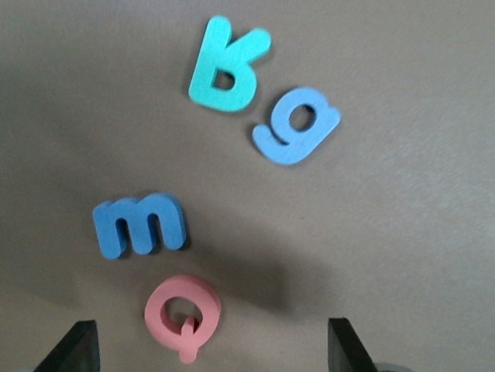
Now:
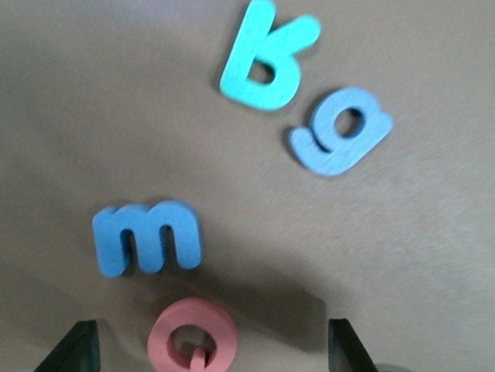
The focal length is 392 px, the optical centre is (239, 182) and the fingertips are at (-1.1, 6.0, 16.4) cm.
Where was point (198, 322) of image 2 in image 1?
[186, 295]
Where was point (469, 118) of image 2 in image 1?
[412, 107]
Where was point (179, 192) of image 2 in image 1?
[163, 185]
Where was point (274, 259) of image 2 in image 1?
[248, 238]
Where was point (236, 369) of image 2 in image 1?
[223, 334]
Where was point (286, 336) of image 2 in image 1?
[264, 303]
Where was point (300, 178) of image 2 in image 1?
[264, 168]
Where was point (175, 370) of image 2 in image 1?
[169, 336]
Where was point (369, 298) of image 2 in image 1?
[335, 270]
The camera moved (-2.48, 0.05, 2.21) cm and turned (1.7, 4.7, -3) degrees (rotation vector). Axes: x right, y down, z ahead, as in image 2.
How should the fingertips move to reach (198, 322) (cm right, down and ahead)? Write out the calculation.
Same point in image 1: (186, 295)
Lens distortion: small
With the camera's turn undone = (186, 295) rotated by (-1.7, -4.7, 3) degrees = (146, 306)
Parallax in x = 146 - 198 = -52 px
Pixels from centre = 146 - 239 = -93 px
Depth = (focal length × move right - pixels from centre × move ahead) / parallax = (392 × (-2.48) - (-93) × 2.21) / (-52) = (-972.16 - (-205.53)) / (-52) = -766.63 / (-52) = 14.7 cm
Right of the camera = (x - centre x) × depth / focal length = (198 - 239) × 14.7 / 392 = -1.5 cm
Down from the camera = (y - centre y) × depth / focal length = (322 - 182) × 14.7 / 392 = 5.2 cm
From the fingertips = (right, down, depth) - fingertips = (-1.5, 5.2, 14.7) - (-1.1, 6.0, 16.4) = (-0.4, -0.8, -1.7) cm
Would the fingertips close on that exact spot? yes
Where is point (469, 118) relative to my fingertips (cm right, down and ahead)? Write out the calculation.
Same point in image 1: (412, 107)
Lens distortion: small
With the camera's turn undone = (412, 107) rotated by (-1.7, -4.7, 3) degrees = (377, 129)
Parallax in x = 377 - 469 = -92 px
Pixels from centre = 377 - 239 = 138 px
Depth = (focal length × move right - pixels from centre × move ahead) / parallax = (392 × (-2.48) - 138 × 2.21) / (-92) = (-972.16 - 304.98) / (-92) = -1277.14 / (-92) = 13.9 cm
Right of the camera = (x - centre x) × depth / focal length = (469 - 239) × 13.9 / 392 = 8.2 cm
Down from the camera = (y - centre y) × depth / focal length = (118 - 182) × 13.9 / 392 = -2.3 cm
From the fingertips = (right, down, depth) - fingertips = (8.2, -2.3, 13.9) - (-1.1, 6.0, 16.4) = (9.3, -8.3, -2.5) cm
Would the fingertips close on that exact spot? no
